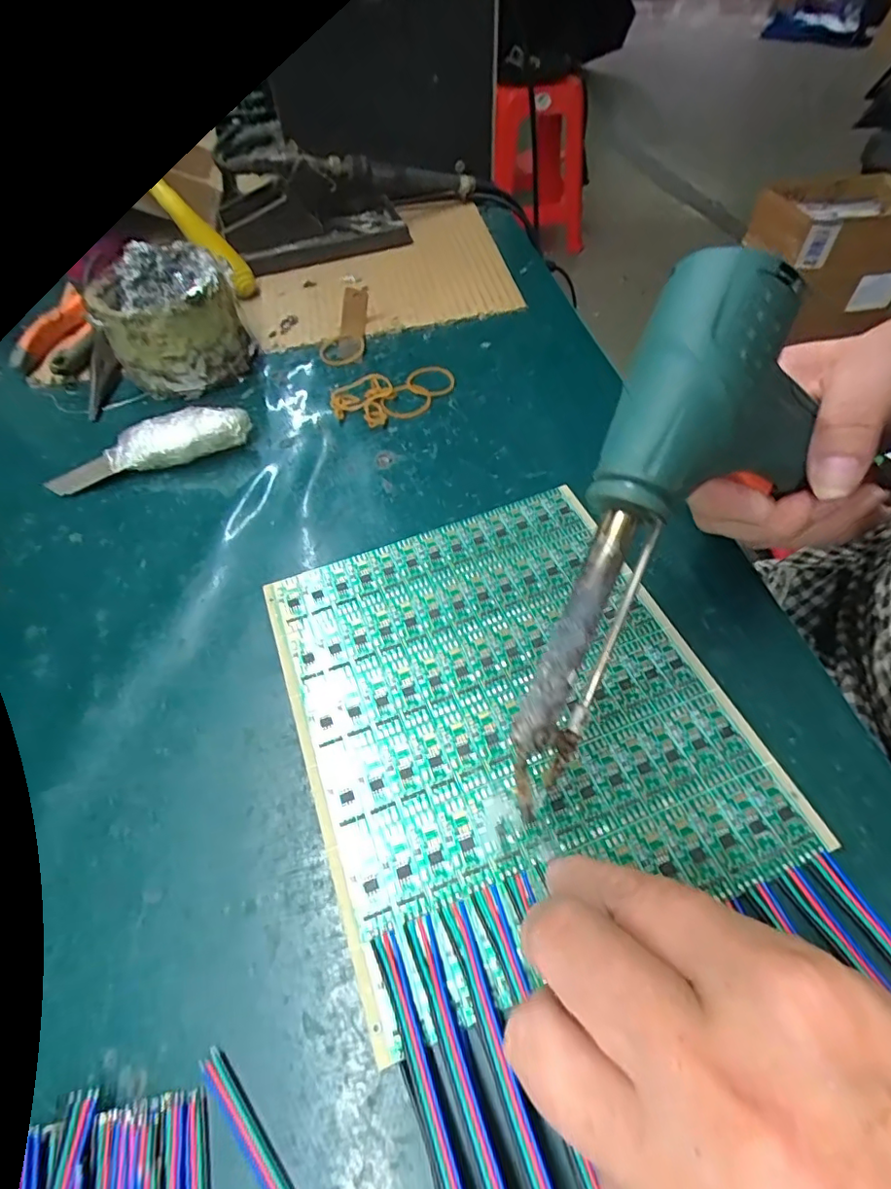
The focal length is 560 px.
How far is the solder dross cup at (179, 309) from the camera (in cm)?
35.8
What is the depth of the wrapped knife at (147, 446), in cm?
32.8
